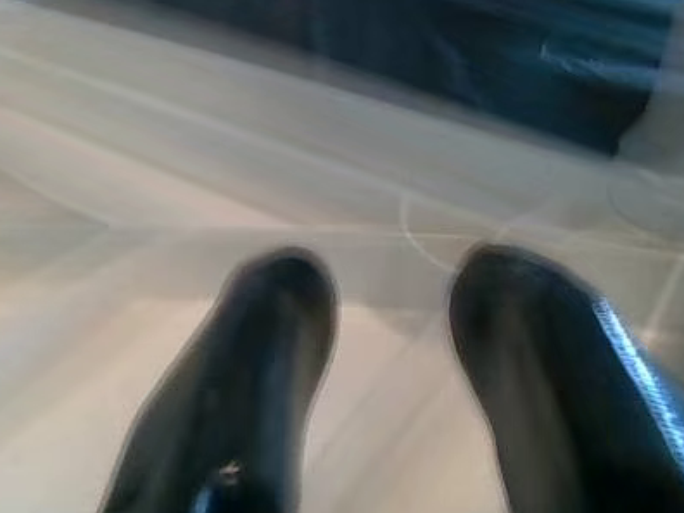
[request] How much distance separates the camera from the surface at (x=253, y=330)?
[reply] 78 mm
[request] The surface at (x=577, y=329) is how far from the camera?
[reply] 73 mm
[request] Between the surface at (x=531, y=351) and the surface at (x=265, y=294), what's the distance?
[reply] 31 mm
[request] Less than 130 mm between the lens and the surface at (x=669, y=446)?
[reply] yes
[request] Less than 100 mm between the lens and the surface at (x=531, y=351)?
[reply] yes
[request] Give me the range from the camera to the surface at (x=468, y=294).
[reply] 97 mm
